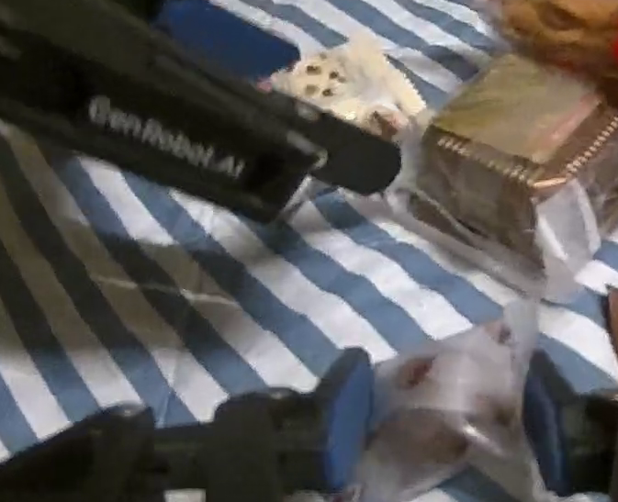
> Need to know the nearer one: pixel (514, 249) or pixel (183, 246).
Pixel (514, 249).
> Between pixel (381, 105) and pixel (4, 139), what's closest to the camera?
Pixel (381, 105).
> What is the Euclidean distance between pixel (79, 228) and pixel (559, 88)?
7 in.
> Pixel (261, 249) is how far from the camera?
9 in.
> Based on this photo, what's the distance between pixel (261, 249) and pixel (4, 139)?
6 in.
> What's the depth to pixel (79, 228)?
9 in.
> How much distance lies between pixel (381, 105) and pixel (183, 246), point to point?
3 in.
